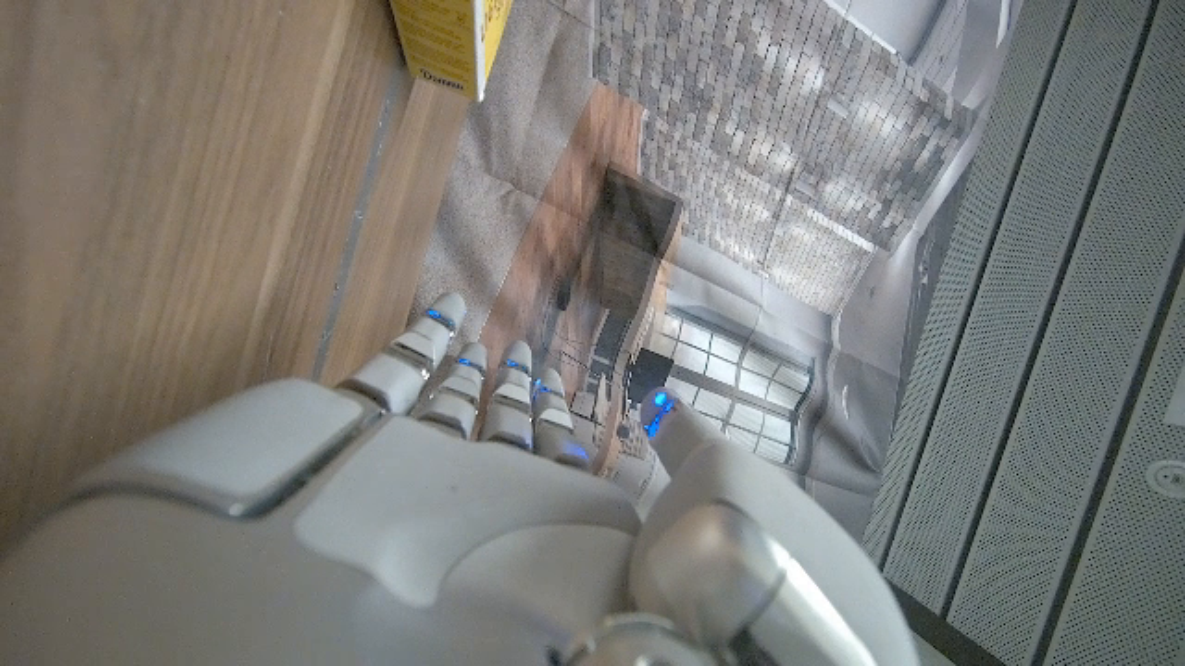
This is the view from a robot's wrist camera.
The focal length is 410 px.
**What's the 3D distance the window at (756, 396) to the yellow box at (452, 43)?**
Around 24.0 inches.

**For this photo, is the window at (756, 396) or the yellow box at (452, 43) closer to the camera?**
The yellow box.

